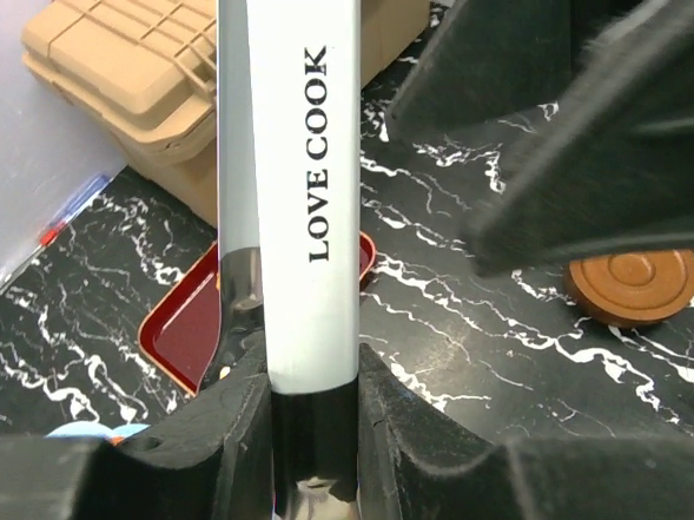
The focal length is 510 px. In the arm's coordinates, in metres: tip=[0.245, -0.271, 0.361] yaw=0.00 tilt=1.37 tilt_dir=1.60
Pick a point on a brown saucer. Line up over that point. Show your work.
Brown saucer: at (633, 289)
Where the gripper would land: (316, 348)
Gap right in the picture ≈ 0.240 m
Gap up in the picture ≈ 0.159 m
Picture right, in the arm's axes = (cos(yaw), sin(yaw)) = (cos(0.00), sin(0.00)) = (1.000, 0.000)
Picture up, in the arm's axes = (-sin(yaw), cos(yaw)) = (0.000, 1.000)
Move = gap right · picture right + gap up · picture up = 0.240 · (1.000, 0.000) + 0.159 · (0.000, 1.000) = (0.240, 0.159) m
New position = tip + move = (0.245, -0.271) + (0.240, 0.159) = (0.485, -0.112) m
Length of the move = √(0.240² + 0.159²) = 0.288 m
Lined up to begin with (within 0.02 m)? 0.288 ≥ 0.02, so no
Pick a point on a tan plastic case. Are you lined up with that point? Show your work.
Tan plastic case: at (119, 53)
Where the gripper would land: (316, 348)
Gap right in the picture ≈ -0.199 m
Gap up in the picture ≈ 0.336 m
Picture right, in the arm's axes = (cos(yaw), sin(yaw)) = (cos(0.00), sin(0.00)) = (1.000, 0.000)
Picture up, in the arm's axes = (-sin(yaw), cos(yaw)) = (0.000, 1.000)
Move = gap right · picture right + gap up · picture up = -0.199 · (1.000, 0.000) + 0.336 · (0.000, 1.000) = (-0.199, 0.336) m
New position = tip + move = (0.245, -0.271) + (-0.199, 0.336) = (0.046, 0.065) m
Length of the move = √((-0.199)² + 0.336²) = 0.391 m
Lined up (within 0.02 m)? 0.391 ≥ 0.02, so no
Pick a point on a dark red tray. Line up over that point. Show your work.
Dark red tray: at (178, 329)
Where the gripper would land: (316, 348)
Gap right in the picture ≈ -0.212 m
Gap up in the picture ≈ 0.167 m
Picture right, in the arm's axes = (cos(yaw), sin(yaw)) = (cos(0.00), sin(0.00)) = (1.000, 0.000)
Picture up, in the arm's axes = (-sin(yaw), cos(yaw)) = (0.000, 1.000)
Move = gap right · picture right + gap up · picture up = -0.212 · (1.000, 0.000) + 0.167 · (0.000, 1.000) = (-0.212, 0.167) m
New position = tip + move = (0.245, -0.271) + (-0.212, 0.167) = (0.033, -0.104) m
Length of the move = √((-0.212)² + 0.167²) = 0.270 m
Lined up to begin with (within 0.02 m)? 0.270 ≥ 0.02, so no
